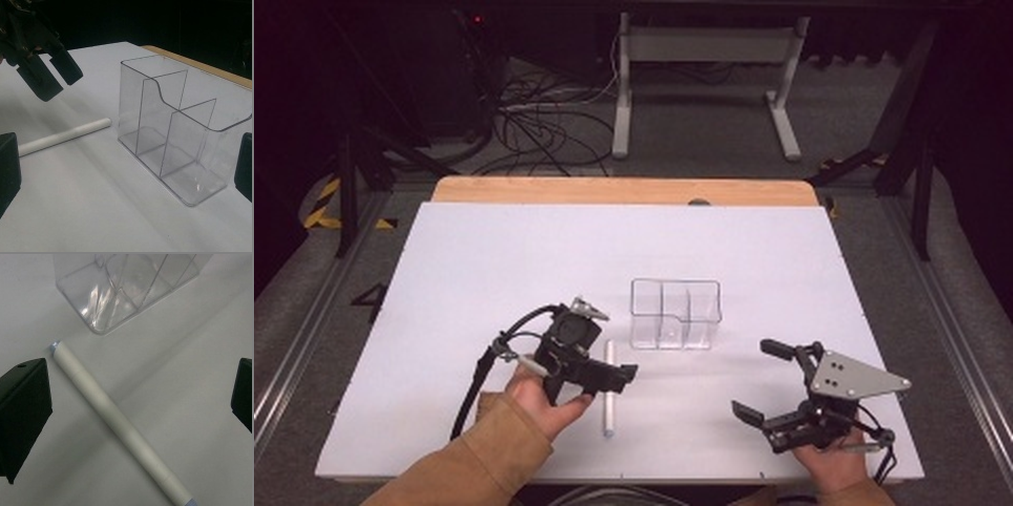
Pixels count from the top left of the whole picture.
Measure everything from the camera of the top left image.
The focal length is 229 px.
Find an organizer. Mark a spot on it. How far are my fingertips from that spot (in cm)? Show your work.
Where the fingertips would meet: pixel (120, 143), depth: about 11.2 cm
Organizer: pixel (185, 130), depth: about 18.2 cm
Ahead = object depth - fingertip depth = 18.2 - 11.2 = 7.0 cm
Right of the fingertips: about 5.8 cm
Down from the fingertips: about -0.5 cm
Total distance = sqrt(ahead^2 + right^2 + down^2) = sqrt(7.0^2 + 5.8^2 + (-0.5)^2) = 9.1 cm
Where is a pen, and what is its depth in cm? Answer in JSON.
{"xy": [64, 136], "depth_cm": 28.4}
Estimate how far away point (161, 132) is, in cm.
21.0
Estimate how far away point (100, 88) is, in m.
0.429
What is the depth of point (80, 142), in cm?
28.8
